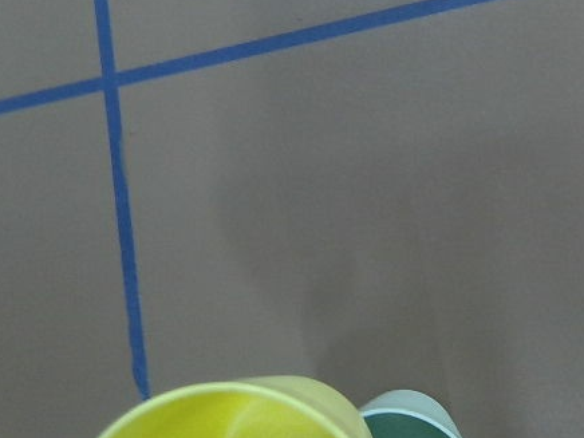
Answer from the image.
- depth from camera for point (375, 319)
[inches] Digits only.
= 13.9
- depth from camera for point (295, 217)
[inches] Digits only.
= 14.4
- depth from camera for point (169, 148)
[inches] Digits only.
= 14.9
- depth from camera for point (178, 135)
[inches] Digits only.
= 14.9
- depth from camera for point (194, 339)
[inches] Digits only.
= 14.7
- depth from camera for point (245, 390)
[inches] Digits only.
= 7.1
